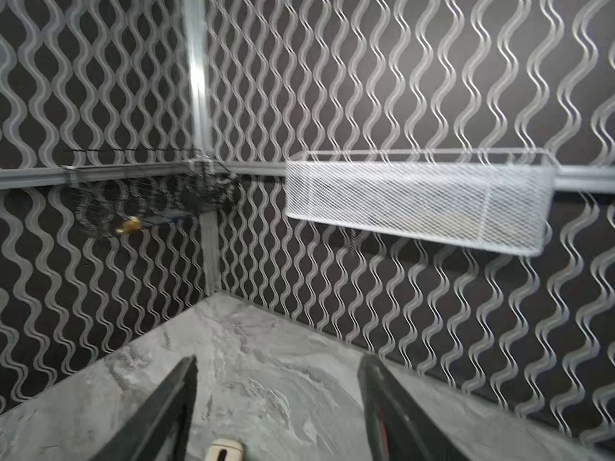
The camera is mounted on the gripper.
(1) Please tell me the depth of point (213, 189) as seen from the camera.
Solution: about 69.7cm
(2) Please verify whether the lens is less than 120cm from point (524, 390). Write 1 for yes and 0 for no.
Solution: 1
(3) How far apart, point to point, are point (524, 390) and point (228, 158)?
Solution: about 82.4cm
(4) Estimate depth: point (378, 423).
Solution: about 8.8cm
